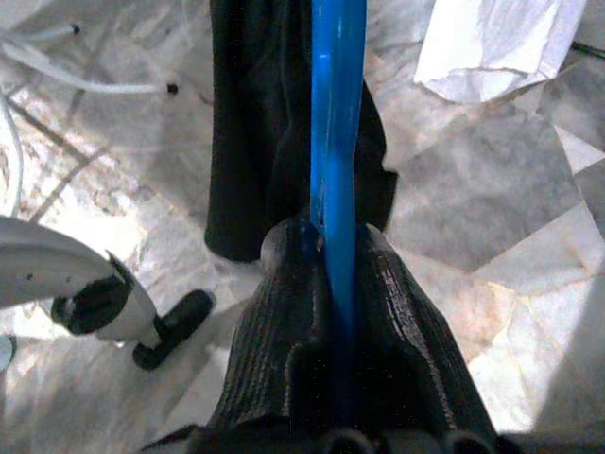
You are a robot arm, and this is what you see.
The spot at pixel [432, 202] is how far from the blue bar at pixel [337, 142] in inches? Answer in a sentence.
The blue bar at pixel [337, 142] and the spot at pixel [432, 202] sit about 32.7 in from each other.
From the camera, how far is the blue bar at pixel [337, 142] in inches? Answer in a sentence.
The blue bar at pixel [337, 142] is at a depth of 2.8 in.
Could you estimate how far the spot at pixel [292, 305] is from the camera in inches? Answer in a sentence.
Seen from the camera, the spot at pixel [292, 305] lies at a depth of 2.5 in.
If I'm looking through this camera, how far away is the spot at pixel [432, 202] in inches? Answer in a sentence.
Measured from the camera, the spot at pixel [432, 202] is 33.5 in away.
